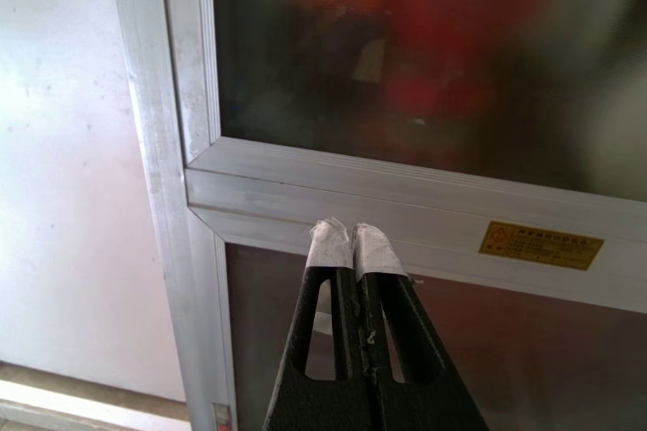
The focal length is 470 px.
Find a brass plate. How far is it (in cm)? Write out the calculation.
Position in the image: (540, 246)
Endpoints: (484, 236), (595, 255)
Span in the image = √((595 - 484)² + (255 - 236)²) = 113 px
True span ≈ 9.8 cm
Distance from the camera = focal length × true span / span in the image = 470 × 9.8 / 113 = 40.8 cm
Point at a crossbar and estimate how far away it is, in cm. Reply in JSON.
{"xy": [460, 212], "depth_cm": 40.9}
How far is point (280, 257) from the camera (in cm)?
48.3
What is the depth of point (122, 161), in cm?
67.1
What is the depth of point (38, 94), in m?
0.640
